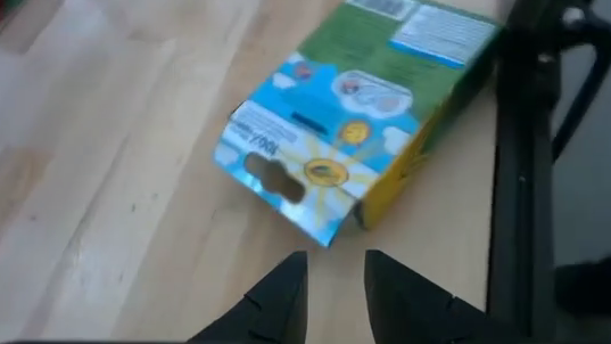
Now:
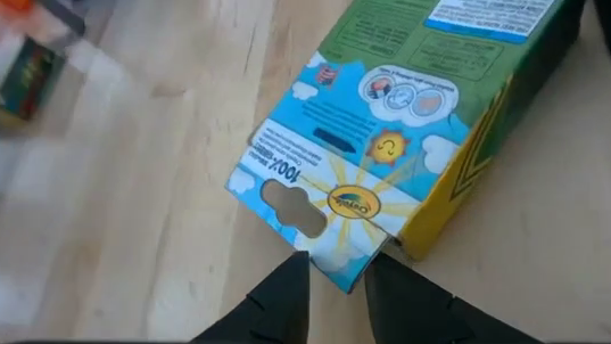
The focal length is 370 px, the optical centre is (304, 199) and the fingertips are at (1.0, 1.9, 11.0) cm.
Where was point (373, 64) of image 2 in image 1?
[345, 68]
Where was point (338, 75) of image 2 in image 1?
[314, 72]
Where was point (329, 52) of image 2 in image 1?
[307, 53]
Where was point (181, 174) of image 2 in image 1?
[144, 113]
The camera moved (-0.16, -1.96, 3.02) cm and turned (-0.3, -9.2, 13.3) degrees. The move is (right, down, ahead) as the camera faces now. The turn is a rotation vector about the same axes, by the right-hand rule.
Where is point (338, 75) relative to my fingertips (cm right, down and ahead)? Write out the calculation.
Match in image 1: (314, 72)
Lens distortion: too large to triangulate
Estimated depth ≈ 12.7 cm
Right of the camera = (x − centre x) × depth ÷ focal length = (338 − 304) × 12.7 ÷ 370 = 1.2 cm
Down from the camera = (y − centre y) × depth ÷ focal length = (75 − 199) × 12.7 ÷ 370 = -4.3 cm
From the fingertips = (right, down, depth) − fingertips = (1.2, -4.3, 12.7) − (1.0, 1.9, 11.0) = (0.2, -6.2, 1.7) cm
If I closed now, would that point be between the fingertips? no
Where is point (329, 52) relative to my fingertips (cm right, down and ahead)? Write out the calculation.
Match in image 1: (307, 53)
Lens distortion: too large to triangulate
Estimated depth ≈ 13.3 cm
Right of the camera = (x − centre x) × depth ÷ focal length = (329 − 304) × 13.3 ÷ 370 = 0.9 cm
Down from the camera = (y − centre y) × depth ÷ focal length = (52 − 199) × 13.3 ÷ 370 = -5.3 cm
From the fingertips = (right, down, depth) − fingertips = (0.9, -5.3, 13.3) − (1.0, 1.9, 11.0) = (-0.1, -7.2, 2.3) cm
If I closed now, would that point be between the fingertips? no
